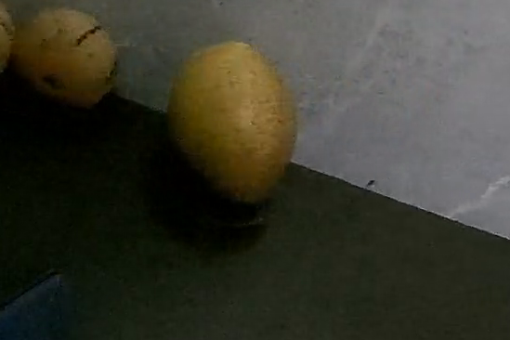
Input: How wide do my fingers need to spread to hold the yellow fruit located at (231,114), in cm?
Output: 5.9
